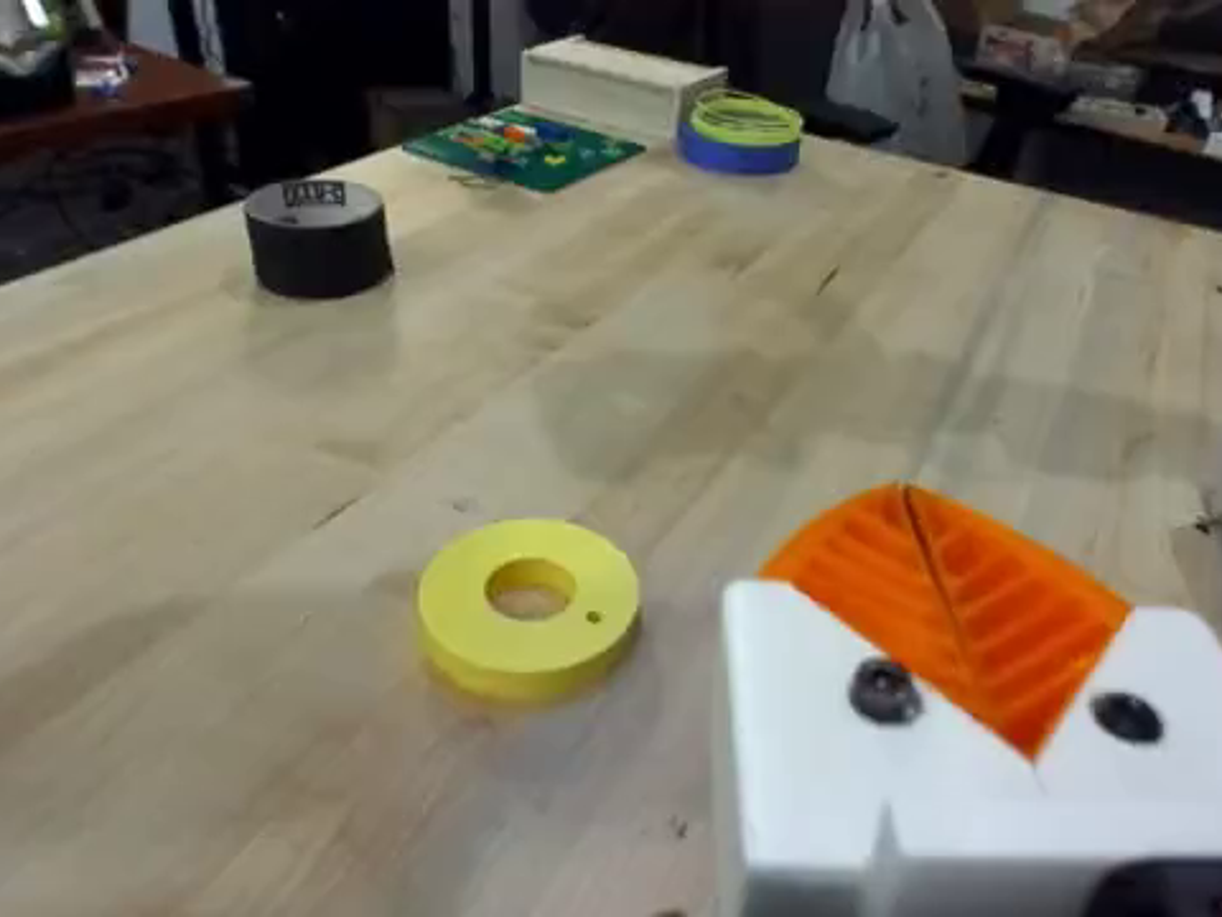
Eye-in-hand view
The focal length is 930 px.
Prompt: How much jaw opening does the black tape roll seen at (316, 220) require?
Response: 80 millimeters

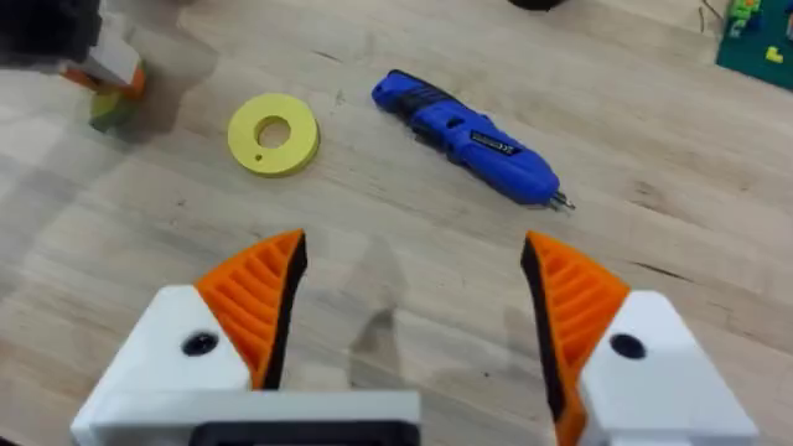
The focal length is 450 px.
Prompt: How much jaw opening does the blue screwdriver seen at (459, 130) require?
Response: 49 millimeters

